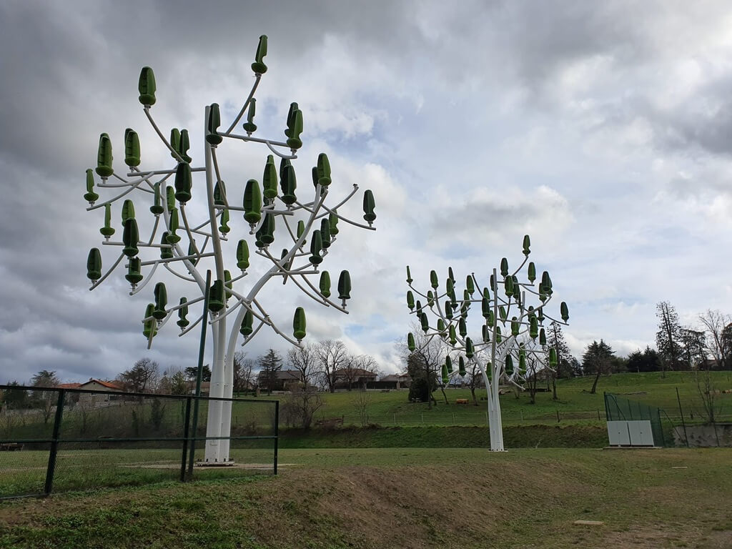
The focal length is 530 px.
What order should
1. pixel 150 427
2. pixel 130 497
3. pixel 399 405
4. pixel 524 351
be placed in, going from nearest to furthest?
pixel 130 497, pixel 150 427, pixel 524 351, pixel 399 405

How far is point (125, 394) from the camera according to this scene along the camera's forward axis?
25.7 feet

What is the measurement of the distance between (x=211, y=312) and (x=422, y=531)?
648cm

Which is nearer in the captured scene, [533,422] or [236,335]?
[236,335]

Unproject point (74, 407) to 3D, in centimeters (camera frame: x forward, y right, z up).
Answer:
(719, -397, -181)

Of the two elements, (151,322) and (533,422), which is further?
(533,422)

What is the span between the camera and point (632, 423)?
91.5 ft

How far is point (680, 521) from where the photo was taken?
35.1 feet

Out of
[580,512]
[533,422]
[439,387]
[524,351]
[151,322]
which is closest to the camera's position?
[580,512]

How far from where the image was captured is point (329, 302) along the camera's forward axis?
13.7 m

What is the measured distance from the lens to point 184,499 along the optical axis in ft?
24.4

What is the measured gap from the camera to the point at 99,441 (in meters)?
7.43

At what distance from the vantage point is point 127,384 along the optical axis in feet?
227

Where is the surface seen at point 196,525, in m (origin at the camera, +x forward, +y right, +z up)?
(6.89, -2.21, -3.27)

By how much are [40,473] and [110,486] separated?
39.8 inches

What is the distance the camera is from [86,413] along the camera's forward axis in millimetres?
7395

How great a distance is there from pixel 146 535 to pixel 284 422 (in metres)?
39.8

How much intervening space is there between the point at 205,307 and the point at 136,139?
426 centimetres

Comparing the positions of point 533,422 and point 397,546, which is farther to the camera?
point 533,422

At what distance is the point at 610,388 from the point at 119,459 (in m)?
66.1

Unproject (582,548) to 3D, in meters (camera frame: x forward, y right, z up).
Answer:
(8.66, 3.56, -4.50)

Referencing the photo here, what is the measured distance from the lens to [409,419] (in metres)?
47.6

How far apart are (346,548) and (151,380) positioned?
237ft
